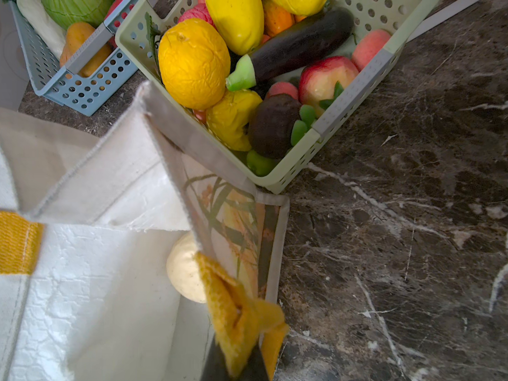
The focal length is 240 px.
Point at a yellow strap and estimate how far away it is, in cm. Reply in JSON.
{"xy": [3, 238], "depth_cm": 14.1}
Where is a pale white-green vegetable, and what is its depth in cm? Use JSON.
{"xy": [52, 34], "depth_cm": 41.1}
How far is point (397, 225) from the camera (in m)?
0.24
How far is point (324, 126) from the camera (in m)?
0.20
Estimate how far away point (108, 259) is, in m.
0.18
